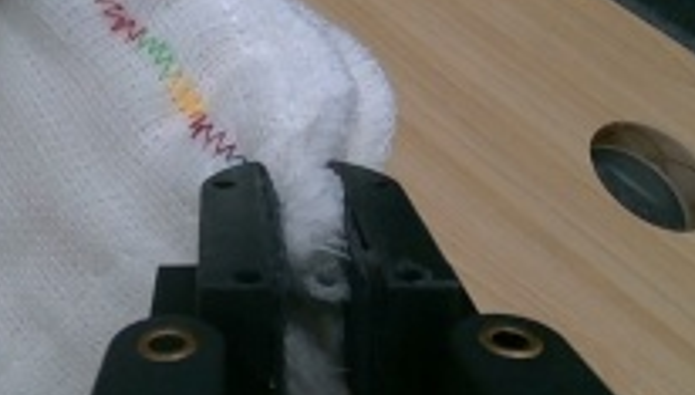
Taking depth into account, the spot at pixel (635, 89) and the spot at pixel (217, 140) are 26.1 centimeters apart.
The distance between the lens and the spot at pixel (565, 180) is 27.7 centimeters.
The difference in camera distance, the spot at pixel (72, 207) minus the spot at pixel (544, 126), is -18.9 centimeters.
